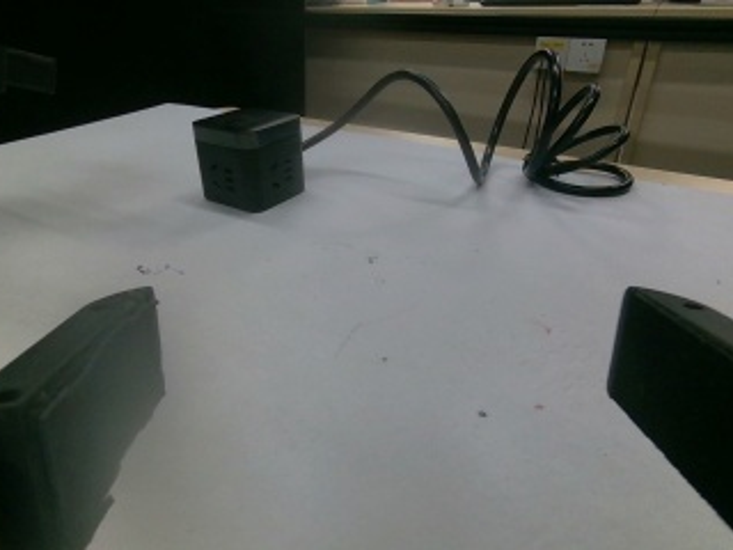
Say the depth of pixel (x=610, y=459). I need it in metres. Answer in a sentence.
From where the picture was taken, pixel (x=610, y=459) is about 0.171m away.
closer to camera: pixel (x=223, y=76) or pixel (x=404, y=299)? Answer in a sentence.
Between pixel (x=404, y=299) and pixel (x=223, y=76), the nearer to the camera turns out to be pixel (x=404, y=299).
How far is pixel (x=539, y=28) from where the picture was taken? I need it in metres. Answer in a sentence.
The estimated depth of pixel (x=539, y=28) from the camera is 1.336m.
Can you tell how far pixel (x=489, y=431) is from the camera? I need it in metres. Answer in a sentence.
Looking through the camera, pixel (x=489, y=431) is about 0.180m away.
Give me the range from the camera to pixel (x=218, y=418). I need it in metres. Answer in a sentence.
Pixel (x=218, y=418) is at a depth of 0.185m.
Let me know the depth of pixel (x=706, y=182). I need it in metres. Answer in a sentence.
By my estimate, pixel (x=706, y=182) is 0.413m from the camera.
